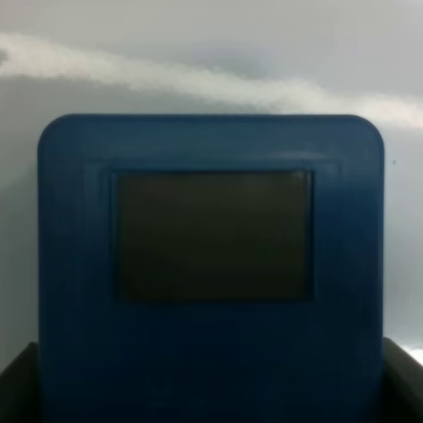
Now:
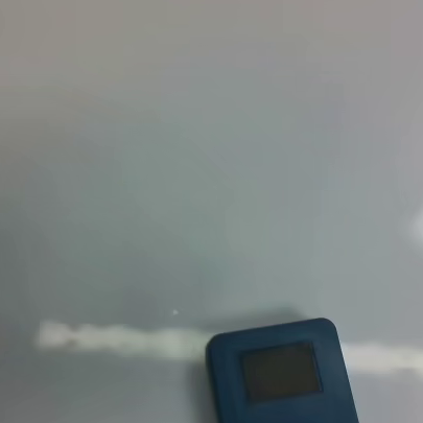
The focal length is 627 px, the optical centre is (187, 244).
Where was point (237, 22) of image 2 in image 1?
out of view
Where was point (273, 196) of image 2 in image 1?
out of view
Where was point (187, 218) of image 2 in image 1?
out of view
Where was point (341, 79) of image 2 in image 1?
out of view
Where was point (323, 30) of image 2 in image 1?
out of view
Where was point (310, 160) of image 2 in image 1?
out of view
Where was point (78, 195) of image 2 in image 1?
out of view
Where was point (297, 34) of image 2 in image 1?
out of view
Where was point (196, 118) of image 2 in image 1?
out of view
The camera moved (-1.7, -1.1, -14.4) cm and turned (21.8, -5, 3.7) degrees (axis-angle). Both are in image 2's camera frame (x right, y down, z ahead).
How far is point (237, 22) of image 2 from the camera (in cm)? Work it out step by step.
In image 1: out of view, so can't triangulate
Depth by eye: about 29.6 cm
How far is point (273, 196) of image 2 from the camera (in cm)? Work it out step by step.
In image 1: out of view, so can't triangulate
Depth by eye: about 26.9 cm
